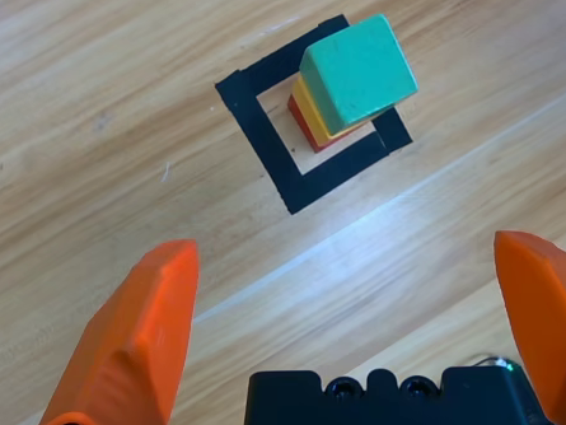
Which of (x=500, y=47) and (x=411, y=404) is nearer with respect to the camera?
(x=411, y=404)

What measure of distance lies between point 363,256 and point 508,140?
0.451 ft

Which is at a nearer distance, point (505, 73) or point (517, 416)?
point (517, 416)

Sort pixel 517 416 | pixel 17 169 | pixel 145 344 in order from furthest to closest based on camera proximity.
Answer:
pixel 17 169
pixel 145 344
pixel 517 416

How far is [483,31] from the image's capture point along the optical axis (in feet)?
1.168

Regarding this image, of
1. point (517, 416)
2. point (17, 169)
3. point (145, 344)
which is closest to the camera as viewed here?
point (517, 416)

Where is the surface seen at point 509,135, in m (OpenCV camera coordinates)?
(0.167, -0.057, 0.359)

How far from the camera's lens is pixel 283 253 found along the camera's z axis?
0.351m

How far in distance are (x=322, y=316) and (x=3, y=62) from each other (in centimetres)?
27.1

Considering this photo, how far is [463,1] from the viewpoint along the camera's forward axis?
1.163ft

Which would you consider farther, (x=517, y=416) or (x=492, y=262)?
(x=492, y=262)

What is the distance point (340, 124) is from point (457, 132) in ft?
0.514

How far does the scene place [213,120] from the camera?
347 millimetres

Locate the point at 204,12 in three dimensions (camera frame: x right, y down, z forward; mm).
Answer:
(-53, -135, 345)

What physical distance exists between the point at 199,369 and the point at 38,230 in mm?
142

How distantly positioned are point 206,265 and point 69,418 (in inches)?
10.57

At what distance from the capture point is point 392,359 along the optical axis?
0.357m

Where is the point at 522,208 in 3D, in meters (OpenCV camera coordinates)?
(0.178, -0.003, 0.361)

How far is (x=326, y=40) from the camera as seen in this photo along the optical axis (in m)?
0.230

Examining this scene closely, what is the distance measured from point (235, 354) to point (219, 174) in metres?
0.125

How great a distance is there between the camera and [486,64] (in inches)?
14.04

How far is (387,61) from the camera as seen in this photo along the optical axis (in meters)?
0.231

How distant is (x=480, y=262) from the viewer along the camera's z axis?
360mm
